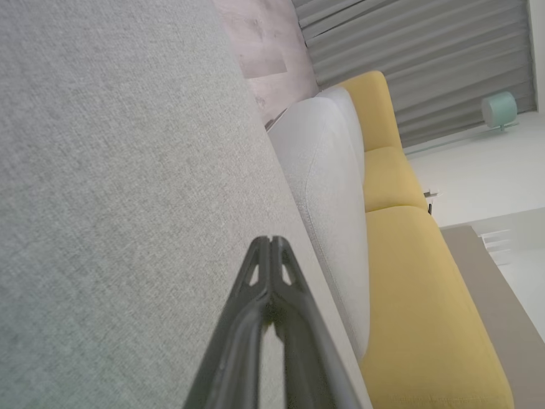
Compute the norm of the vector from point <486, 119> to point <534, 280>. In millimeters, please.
1926
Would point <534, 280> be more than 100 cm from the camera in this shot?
Yes
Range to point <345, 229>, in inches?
30.1
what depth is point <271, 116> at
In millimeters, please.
1657
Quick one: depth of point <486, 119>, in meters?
2.935
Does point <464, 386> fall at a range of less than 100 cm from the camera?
Yes
